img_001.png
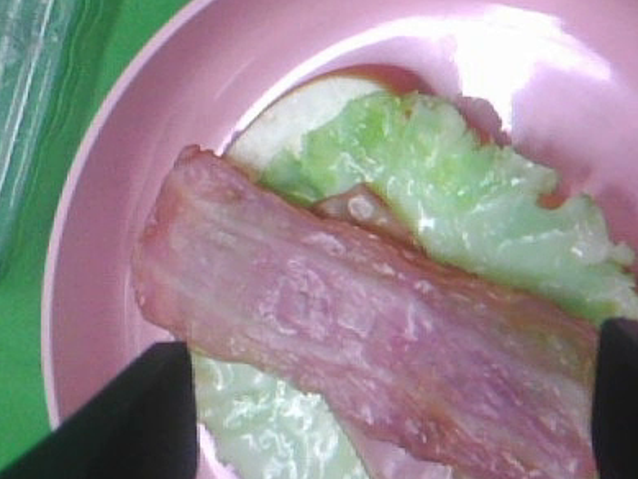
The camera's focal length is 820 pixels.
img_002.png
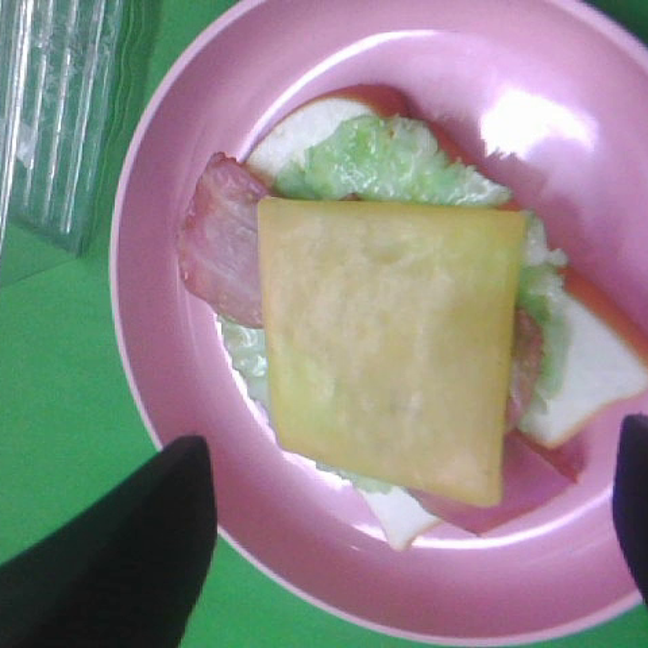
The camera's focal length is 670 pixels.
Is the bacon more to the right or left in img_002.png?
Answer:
left
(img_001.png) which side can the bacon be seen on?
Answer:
right
